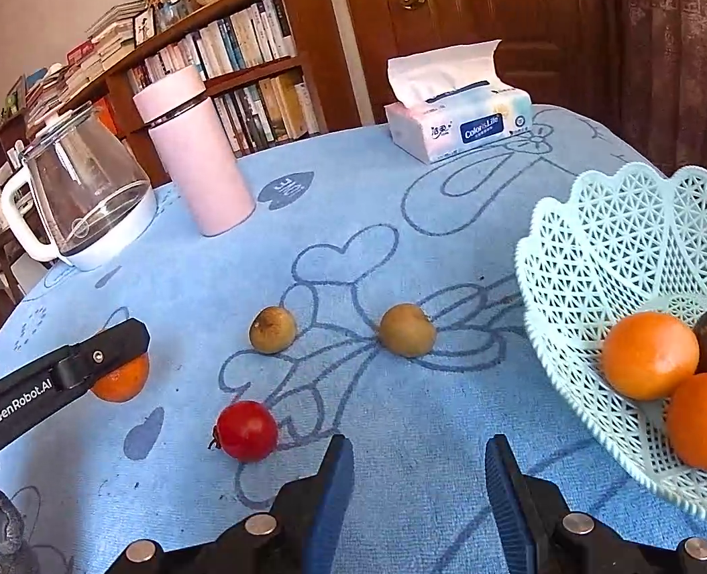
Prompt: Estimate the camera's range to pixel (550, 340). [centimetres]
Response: Around 13.7 cm.

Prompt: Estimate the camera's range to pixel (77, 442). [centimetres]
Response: Around 22.8 cm.

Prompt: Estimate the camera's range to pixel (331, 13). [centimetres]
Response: Around 109.0 cm.

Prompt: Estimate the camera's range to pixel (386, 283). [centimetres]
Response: Around 25.3 cm.

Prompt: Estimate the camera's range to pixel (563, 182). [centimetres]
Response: Around 29.3 cm.

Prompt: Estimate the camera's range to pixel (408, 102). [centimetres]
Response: Around 37.7 cm.

